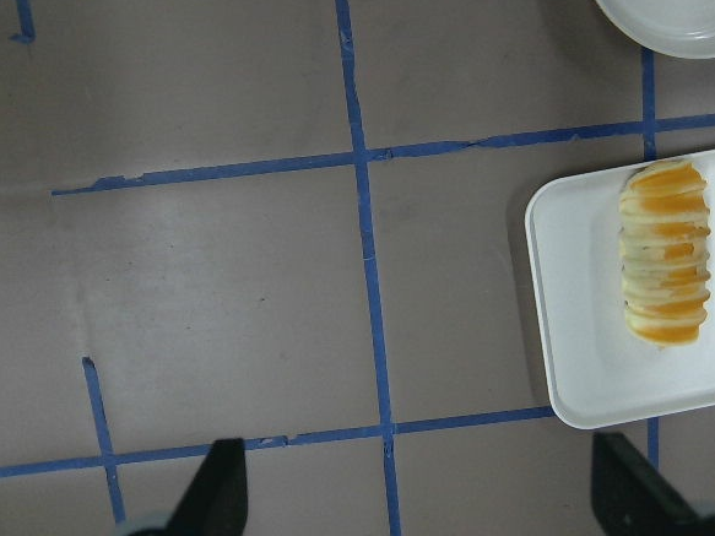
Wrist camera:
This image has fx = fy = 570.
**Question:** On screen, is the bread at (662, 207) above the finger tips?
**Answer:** Yep.

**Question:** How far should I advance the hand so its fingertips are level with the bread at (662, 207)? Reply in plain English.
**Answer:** It's 0.284 metres.

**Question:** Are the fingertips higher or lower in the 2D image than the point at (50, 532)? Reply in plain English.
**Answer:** In the 2D image, the fingertips appear higher than the point at (50, 532).

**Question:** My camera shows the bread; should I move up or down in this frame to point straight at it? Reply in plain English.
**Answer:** Up from the camera's view.

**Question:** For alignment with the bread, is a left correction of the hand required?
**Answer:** Nope.

